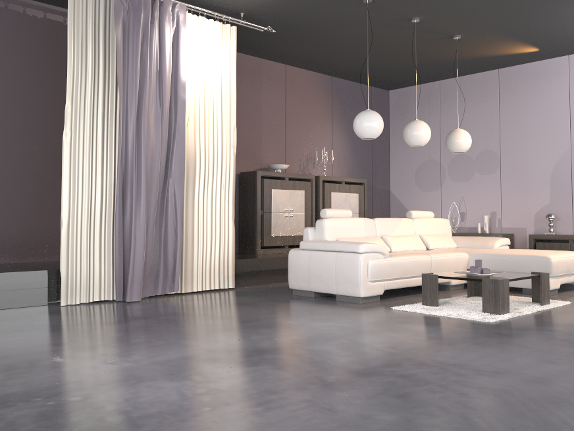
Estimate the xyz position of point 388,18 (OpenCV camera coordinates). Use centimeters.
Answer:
(114, -221, 648)

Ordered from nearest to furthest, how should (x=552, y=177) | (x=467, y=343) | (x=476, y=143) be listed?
(x=467, y=343) → (x=552, y=177) → (x=476, y=143)

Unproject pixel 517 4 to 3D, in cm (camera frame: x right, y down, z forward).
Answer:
(243, -221, 607)

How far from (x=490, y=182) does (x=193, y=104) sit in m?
4.96

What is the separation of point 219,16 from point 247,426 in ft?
16.3

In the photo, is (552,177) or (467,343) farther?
(552,177)

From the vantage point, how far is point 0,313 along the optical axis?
458cm

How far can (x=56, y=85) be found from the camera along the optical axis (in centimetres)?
609

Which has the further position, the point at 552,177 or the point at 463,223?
the point at 463,223

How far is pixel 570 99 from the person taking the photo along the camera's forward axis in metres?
7.92

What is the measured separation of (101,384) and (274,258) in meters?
4.31

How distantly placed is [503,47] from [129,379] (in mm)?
6732

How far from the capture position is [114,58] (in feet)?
17.3

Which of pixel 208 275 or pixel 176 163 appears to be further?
pixel 208 275

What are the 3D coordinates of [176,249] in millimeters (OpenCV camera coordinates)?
(-1050, 321, 5557)

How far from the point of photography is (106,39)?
5.25 meters

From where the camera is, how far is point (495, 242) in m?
6.85

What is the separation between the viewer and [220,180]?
6113 mm

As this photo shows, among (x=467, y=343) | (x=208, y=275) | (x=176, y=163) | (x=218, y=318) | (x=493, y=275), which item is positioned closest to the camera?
(x=467, y=343)

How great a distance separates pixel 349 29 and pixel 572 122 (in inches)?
135

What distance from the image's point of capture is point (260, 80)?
8.06 meters

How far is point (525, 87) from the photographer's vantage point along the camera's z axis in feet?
27.5

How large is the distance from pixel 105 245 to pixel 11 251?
122 cm
